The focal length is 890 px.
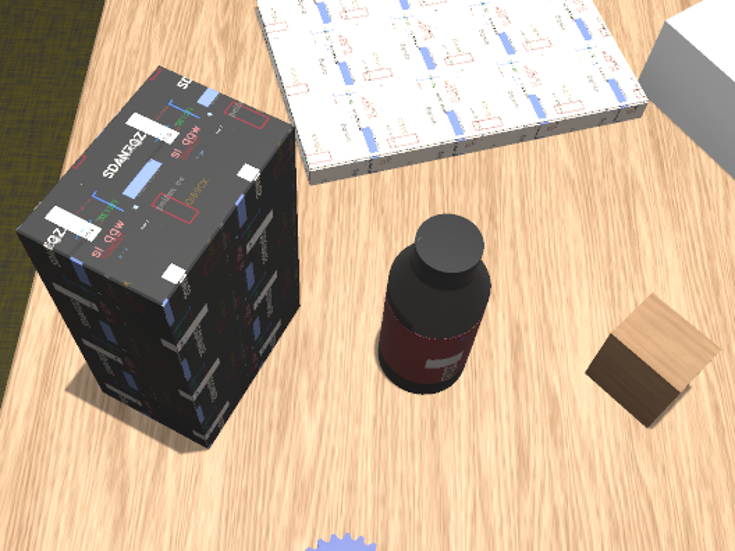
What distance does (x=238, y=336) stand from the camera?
1.350 feet

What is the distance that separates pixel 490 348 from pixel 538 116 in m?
0.16

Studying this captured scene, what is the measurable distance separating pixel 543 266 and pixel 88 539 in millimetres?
284

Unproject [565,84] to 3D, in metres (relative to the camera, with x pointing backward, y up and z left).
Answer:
(-0.563, 0.121, -0.125)

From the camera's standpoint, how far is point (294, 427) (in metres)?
0.46

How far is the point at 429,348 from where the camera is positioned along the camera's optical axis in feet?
1.38

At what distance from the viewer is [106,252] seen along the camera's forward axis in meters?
0.32

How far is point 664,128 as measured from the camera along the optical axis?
57.0cm

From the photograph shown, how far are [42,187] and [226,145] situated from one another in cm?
136.9

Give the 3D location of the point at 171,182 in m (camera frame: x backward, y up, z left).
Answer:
(-0.340, 0.035, 0.075)

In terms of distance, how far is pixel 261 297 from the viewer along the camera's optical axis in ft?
1.37

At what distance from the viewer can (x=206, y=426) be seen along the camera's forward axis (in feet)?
1.40

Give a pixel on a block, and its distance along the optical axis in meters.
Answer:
(650,359), 0.433 meters

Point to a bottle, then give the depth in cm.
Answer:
[433, 305], 39.6 cm

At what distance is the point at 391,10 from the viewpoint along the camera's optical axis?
1.927ft

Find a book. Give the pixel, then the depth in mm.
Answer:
(443, 60), 568 mm

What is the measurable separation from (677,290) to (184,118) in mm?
303
